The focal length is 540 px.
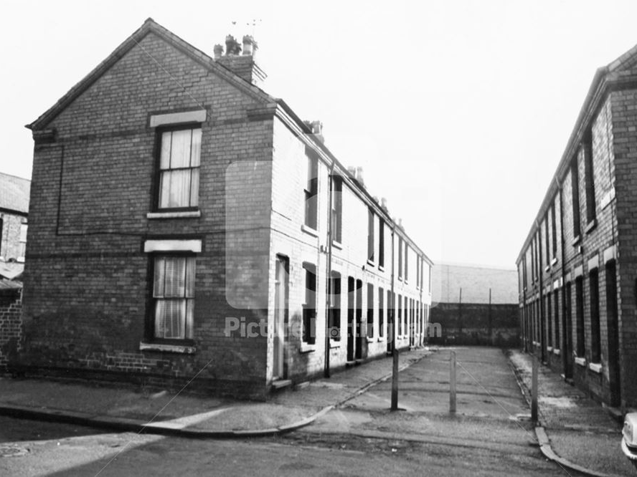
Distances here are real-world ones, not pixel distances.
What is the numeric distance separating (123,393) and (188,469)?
5416mm

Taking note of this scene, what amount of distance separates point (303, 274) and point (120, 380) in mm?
4966

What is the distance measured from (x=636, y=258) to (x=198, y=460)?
788cm

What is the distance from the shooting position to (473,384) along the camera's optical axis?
1523 cm

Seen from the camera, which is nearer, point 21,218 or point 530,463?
point 530,463

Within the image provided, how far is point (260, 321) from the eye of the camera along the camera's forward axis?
11296 millimetres

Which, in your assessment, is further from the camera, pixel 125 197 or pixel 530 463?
pixel 125 197

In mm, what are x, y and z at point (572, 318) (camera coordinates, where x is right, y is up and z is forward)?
(6993, -2199, 14709)

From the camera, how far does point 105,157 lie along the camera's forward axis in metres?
13.3

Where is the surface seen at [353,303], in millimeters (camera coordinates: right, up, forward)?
(1240, -2308, 19238)

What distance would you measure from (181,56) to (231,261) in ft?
16.8

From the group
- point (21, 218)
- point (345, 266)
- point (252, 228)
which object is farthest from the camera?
point (21, 218)

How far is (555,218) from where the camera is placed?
1882 cm

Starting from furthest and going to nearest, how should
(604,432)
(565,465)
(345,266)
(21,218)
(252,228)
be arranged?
(21,218) → (345,266) → (252,228) → (604,432) → (565,465)

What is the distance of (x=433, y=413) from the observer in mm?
10434

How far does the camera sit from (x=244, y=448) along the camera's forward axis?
775 cm

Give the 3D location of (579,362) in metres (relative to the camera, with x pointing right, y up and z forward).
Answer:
(6.51, -3.10, 13.34)

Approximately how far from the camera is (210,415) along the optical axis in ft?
31.6

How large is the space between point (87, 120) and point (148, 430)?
8275 millimetres

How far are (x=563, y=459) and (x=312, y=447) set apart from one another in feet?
11.2

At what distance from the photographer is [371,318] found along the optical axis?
22119 mm

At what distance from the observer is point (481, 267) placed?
5412 centimetres

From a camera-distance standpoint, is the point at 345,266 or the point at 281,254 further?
the point at 345,266
